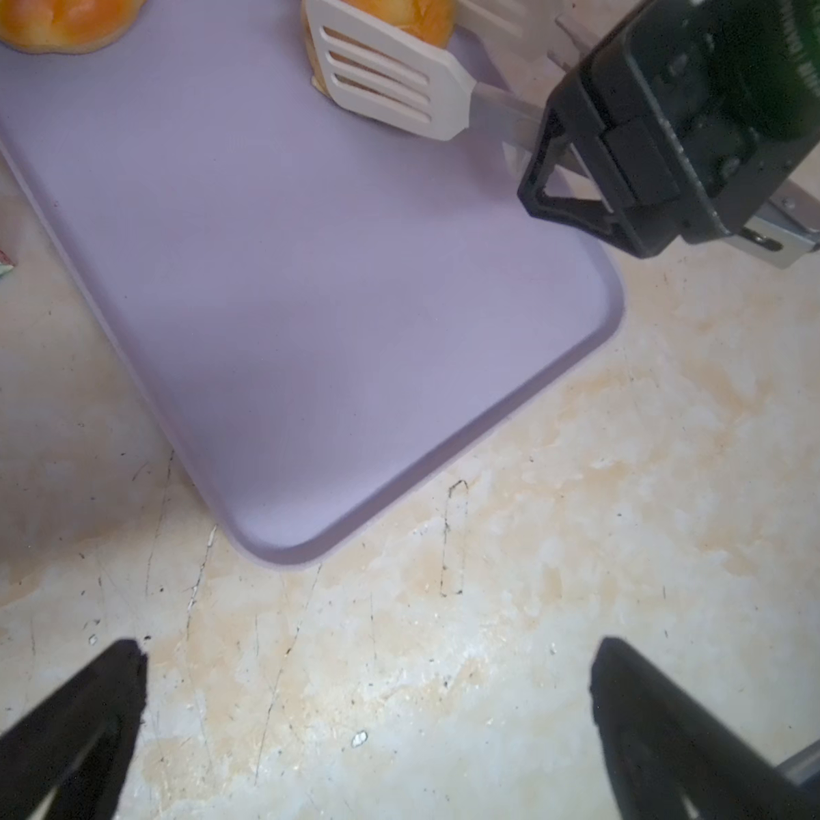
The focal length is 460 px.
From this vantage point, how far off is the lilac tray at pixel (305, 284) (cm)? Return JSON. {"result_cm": 24.7}
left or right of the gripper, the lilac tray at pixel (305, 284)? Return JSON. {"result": "left"}
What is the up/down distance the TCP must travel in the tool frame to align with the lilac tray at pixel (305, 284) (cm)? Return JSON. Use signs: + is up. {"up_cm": 3.1}
